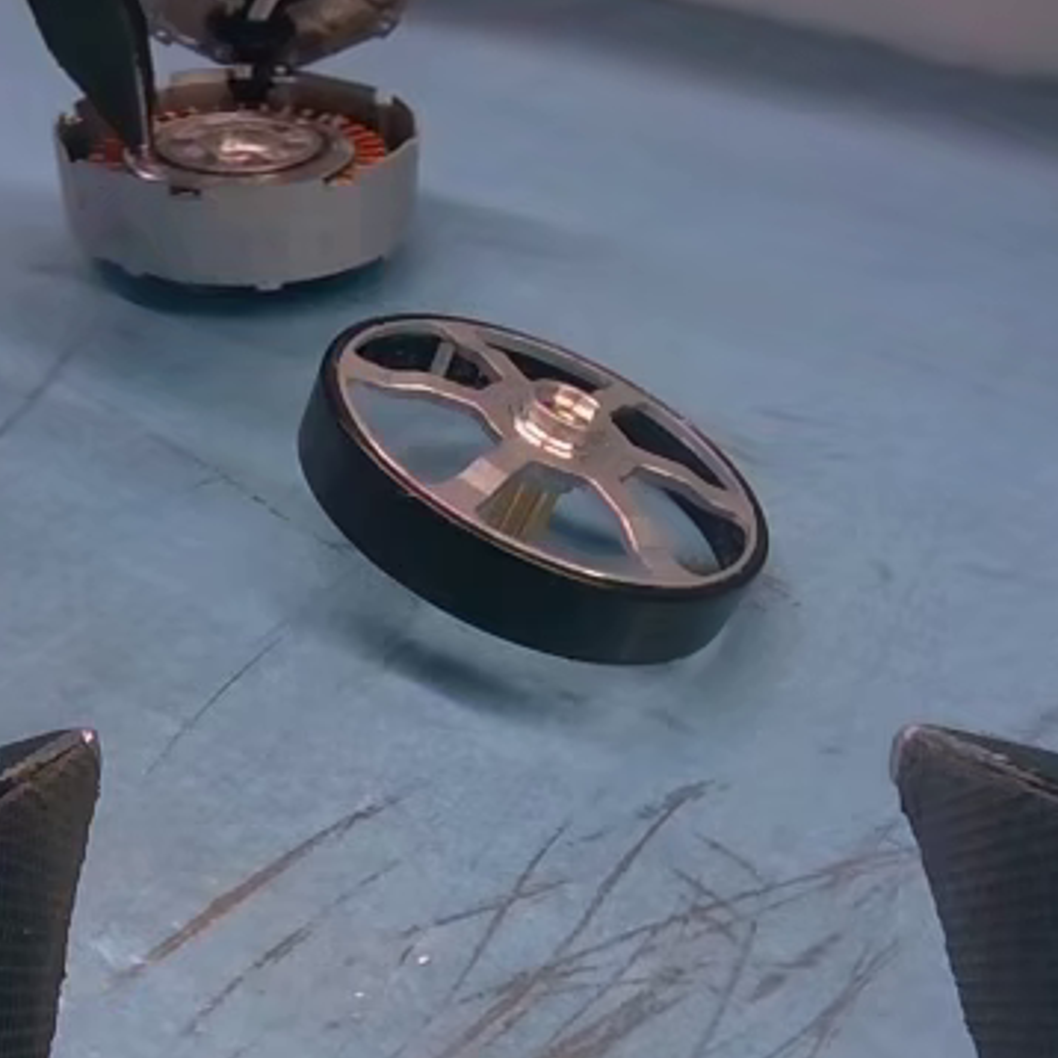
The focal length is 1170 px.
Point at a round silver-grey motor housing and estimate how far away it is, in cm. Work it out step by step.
Location: (276, 193)
Endpoints: (63, 180), (415, 180)
Size in the image = 415 − 63 = 352 px
Actual size ≈ 8.9 cm
Depth = focal length × actual size / size in the image = 1170 × 8.9 / 352 = 29.6 cm
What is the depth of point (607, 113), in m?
0.449
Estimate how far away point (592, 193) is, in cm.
38.2
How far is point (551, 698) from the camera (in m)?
0.196
